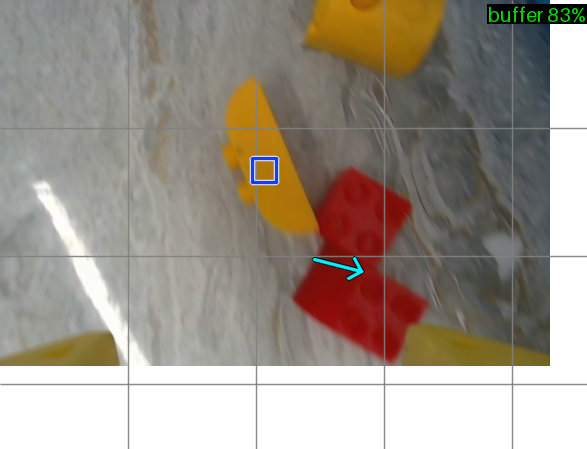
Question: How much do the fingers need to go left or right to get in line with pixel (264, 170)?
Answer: Right by 0.3 centimeters

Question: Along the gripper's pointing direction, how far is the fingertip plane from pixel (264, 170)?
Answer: 7.2 centimeters

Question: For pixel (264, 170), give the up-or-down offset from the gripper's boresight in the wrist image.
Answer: Up by 1.6 centimeters

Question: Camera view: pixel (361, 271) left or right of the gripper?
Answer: Right

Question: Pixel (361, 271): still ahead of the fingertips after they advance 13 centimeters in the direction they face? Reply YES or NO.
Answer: NO

